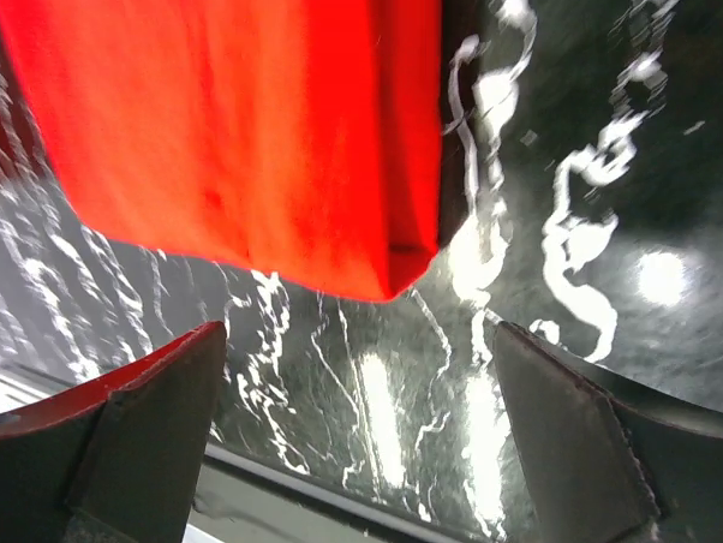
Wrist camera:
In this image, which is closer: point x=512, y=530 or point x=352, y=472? Point x=512, y=530.
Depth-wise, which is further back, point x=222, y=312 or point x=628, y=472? Point x=222, y=312.
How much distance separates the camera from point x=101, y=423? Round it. About 3 inches.
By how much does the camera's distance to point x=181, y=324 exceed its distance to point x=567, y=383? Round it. About 10 inches.
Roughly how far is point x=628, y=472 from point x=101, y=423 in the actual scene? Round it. About 3 inches.
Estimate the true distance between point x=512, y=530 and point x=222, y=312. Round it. About 9 inches.
